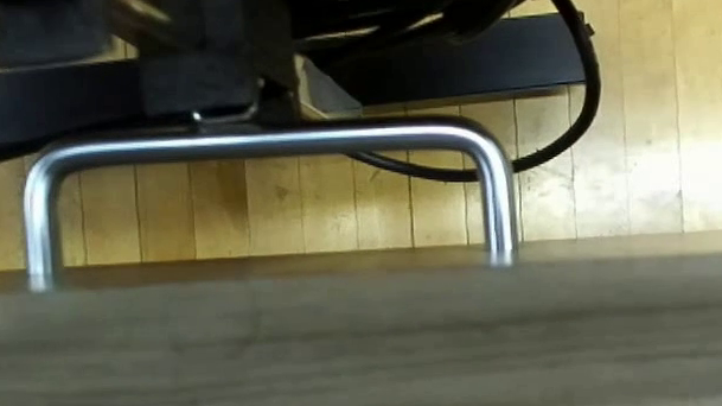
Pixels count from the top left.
the surface at <153, 213> depth ... 95.7 cm
camera depth of the surface at <529, 186> ... 91.1 cm
Euclidean distance the surface at <580, 230> to the surface at <110, 217> ... 50.0 cm
the surface at <614, 56> depth (from camera) ... 90.3 cm
excess range of the surface at <580, 230> relative to the surface at <710, 347> ... 78.8 cm
the surface at <110, 217> z-depth ... 96.1 cm
true distance the surface at <614, 56> to the surface at <529, 186> ... 16.4 cm
the surface at <673, 208> camera depth ... 89.4 cm
